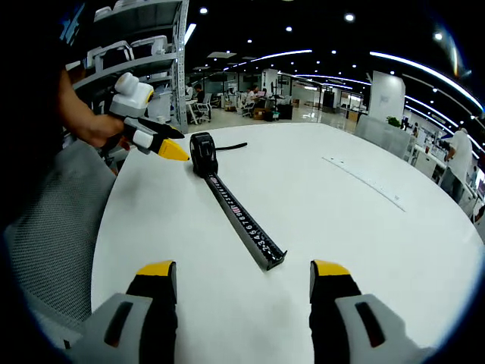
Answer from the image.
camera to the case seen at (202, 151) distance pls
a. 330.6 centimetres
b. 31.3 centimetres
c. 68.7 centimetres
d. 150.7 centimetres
b. 31.3 centimetres
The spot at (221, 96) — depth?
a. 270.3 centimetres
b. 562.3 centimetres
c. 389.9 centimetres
b. 562.3 centimetres
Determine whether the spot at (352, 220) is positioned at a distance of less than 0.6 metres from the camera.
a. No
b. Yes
b. Yes
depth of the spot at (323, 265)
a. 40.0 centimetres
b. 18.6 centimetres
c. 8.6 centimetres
c. 8.6 centimetres
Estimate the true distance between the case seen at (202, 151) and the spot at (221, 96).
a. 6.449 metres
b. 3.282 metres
a. 6.449 metres
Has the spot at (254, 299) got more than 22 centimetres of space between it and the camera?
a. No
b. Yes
a. No
